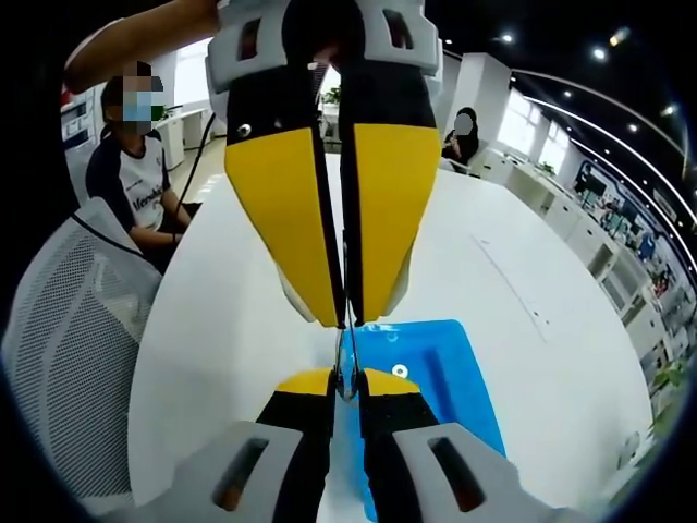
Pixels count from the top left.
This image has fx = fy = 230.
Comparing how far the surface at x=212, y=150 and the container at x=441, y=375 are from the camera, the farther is the surface at x=212, y=150.
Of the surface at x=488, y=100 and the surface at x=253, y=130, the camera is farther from the surface at x=488, y=100.
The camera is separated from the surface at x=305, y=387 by 0.08 meters.
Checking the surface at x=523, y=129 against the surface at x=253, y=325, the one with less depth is the surface at x=253, y=325.
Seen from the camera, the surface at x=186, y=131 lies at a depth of 2.62 meters.
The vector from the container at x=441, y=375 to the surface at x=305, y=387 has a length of 0.19 meters.
